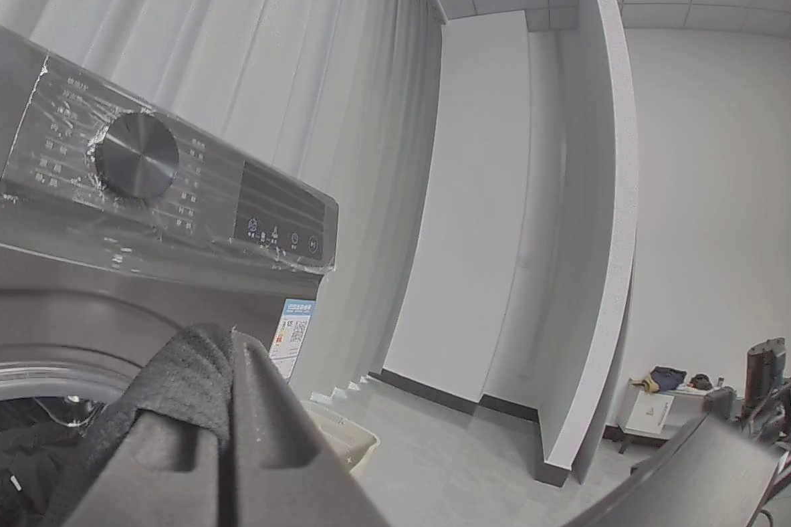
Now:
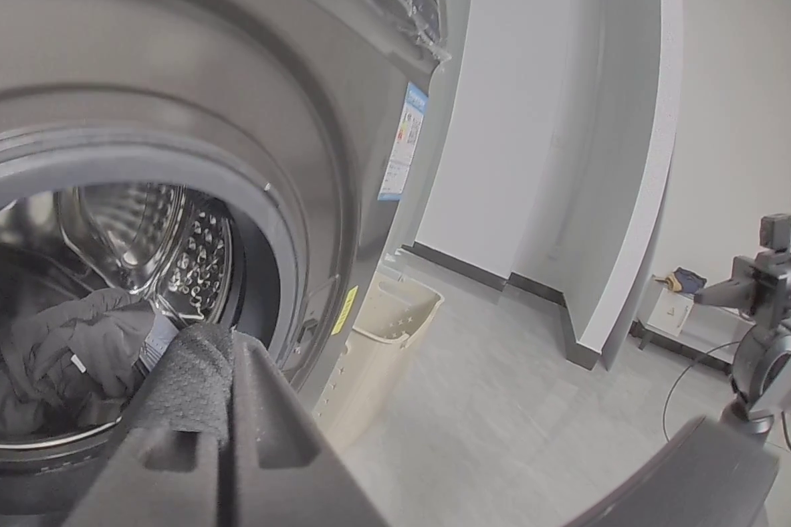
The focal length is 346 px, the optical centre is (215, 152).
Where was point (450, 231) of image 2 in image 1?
[418, 359]
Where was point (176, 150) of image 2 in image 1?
[72, 379]
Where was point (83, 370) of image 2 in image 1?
[19, 488]
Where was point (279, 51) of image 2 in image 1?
[148, 314]
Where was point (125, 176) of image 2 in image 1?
[39, 394]
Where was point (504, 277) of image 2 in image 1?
[474, 401]
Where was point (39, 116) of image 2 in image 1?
out of view
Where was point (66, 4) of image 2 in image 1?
[5, 308]
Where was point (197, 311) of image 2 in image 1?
hidden
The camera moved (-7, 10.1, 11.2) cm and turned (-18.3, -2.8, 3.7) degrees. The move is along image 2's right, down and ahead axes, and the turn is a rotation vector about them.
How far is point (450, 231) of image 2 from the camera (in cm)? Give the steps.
Same point in image 1: (418, 359)
Lens distortion: too large to triangulate
Estimated depth ≈ 200.8 cm
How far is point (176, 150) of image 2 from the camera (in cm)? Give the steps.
Same point in image 1: (72, 379)
Lens distortion: too large to triangulate
Estimated depth ≈ 16.1 cm
